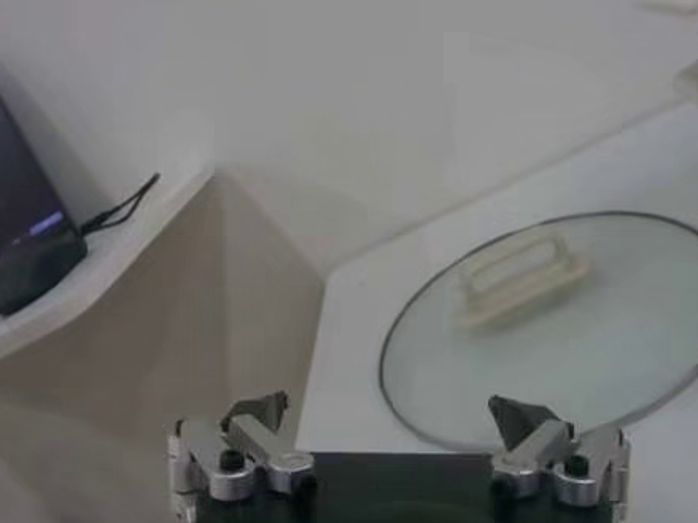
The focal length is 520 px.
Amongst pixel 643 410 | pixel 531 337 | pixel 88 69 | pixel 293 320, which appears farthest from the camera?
pixel 293 320

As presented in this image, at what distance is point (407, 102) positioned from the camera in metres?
0.63

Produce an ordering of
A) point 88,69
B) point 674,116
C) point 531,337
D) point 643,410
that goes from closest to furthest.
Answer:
point 643,410 → point 531,337 → point 674,116 → point 88,69

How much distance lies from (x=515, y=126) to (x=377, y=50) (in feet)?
0.62

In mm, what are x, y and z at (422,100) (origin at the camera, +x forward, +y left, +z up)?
(625, -88, 191)

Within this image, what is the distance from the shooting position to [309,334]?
0.78 meters

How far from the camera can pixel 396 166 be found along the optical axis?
2.174ft

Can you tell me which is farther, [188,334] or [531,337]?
[188,334]

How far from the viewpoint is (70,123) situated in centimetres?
67.6

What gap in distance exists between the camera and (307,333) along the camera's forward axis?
2.558 feet

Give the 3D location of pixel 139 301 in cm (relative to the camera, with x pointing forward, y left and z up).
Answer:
(77.5, 30.7, -5.9)

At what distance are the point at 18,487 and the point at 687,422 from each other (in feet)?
3.60

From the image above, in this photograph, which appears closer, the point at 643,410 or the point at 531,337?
the point at 643,410

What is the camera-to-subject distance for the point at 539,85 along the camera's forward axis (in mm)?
604

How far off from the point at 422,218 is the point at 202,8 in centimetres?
35.8

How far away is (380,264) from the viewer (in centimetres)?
65.1

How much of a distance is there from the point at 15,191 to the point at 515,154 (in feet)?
2.06

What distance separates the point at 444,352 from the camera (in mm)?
435

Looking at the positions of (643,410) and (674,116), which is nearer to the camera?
(643,410)

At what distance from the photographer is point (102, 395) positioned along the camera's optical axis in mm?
853

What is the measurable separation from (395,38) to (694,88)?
35.0 cm

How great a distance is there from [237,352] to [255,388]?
7.0 cm

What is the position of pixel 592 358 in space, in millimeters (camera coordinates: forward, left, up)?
(351, -168, -67)
